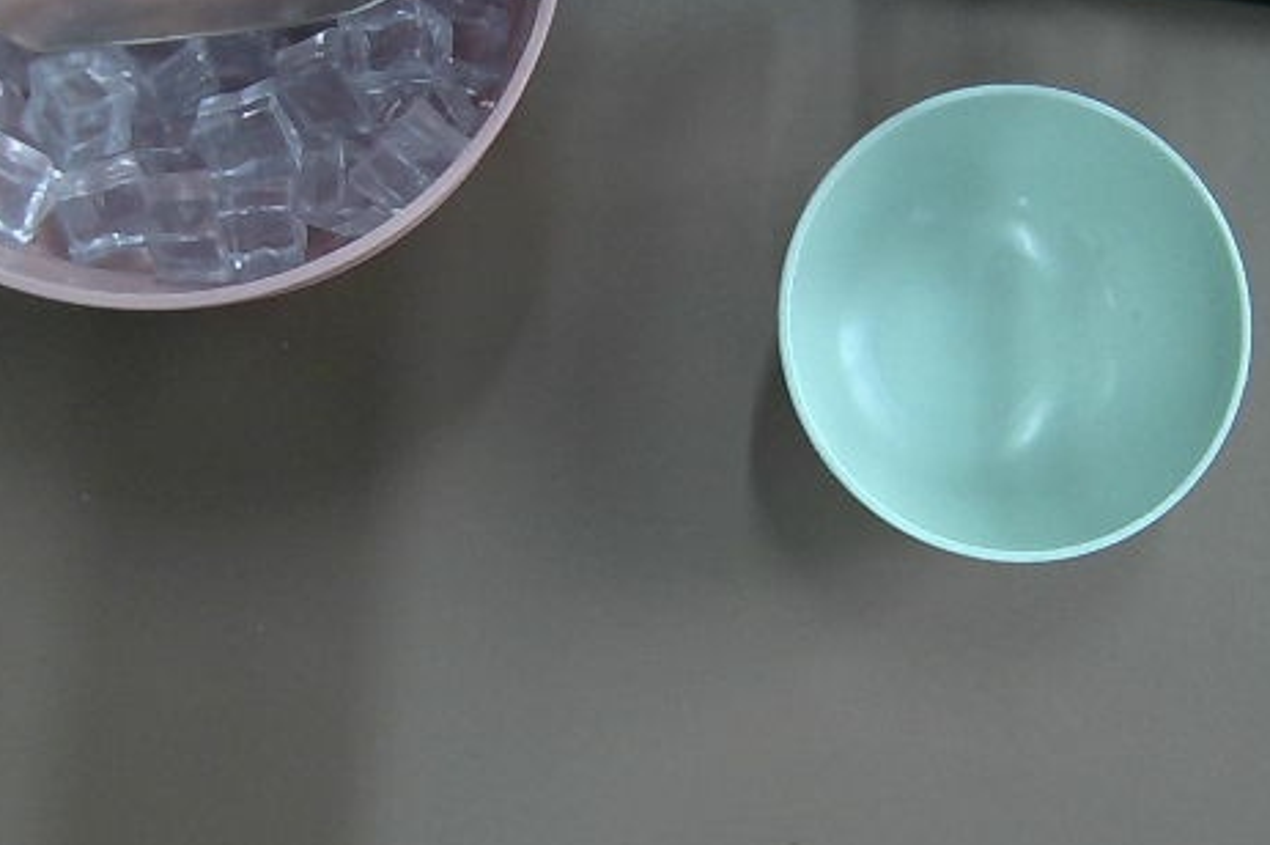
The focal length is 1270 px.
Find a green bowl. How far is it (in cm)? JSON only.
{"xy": [1013, 289], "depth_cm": 40.3}
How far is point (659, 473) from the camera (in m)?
0.400
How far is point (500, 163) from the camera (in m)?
0.403
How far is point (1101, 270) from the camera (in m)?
0.392
